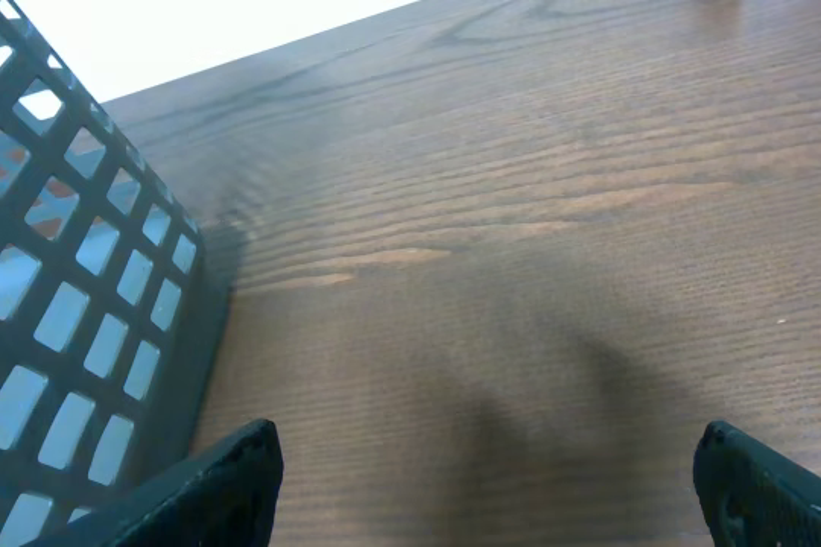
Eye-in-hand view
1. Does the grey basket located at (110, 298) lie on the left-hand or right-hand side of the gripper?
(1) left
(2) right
(1) left
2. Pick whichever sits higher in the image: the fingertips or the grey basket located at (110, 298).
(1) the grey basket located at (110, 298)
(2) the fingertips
(1) the grey basket located at (110, 298)
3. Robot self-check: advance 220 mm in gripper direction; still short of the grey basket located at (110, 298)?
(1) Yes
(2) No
(2) No
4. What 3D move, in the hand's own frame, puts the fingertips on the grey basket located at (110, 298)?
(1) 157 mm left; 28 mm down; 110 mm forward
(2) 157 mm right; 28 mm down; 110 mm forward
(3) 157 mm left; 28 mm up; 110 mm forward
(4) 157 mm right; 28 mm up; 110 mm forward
(1) 157 mm left; 28 mm down; 110 mm forward
